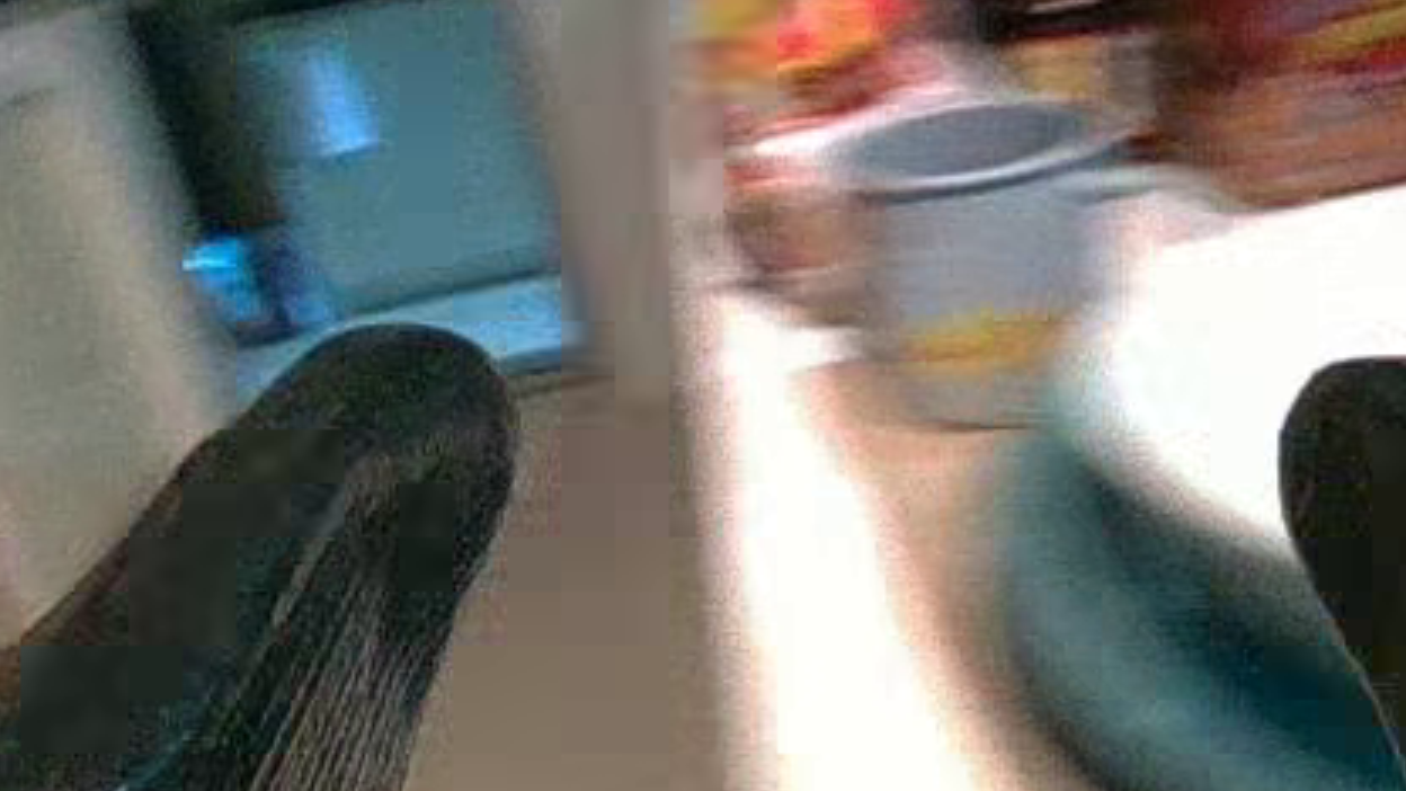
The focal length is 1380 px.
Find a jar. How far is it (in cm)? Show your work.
Location: (1066, 5)
Edges: (985, 38), (1157, 38)
Apparent size = 1157 − 985 = 172 px
Actual size ≈ 6.8 cm
Depth = focal length × actual size / apparent size = 1380 × 6.8 / 172 = 54.6 cm
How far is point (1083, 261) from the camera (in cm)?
39.5
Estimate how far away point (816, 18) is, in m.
0.489
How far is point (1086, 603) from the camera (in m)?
0.276
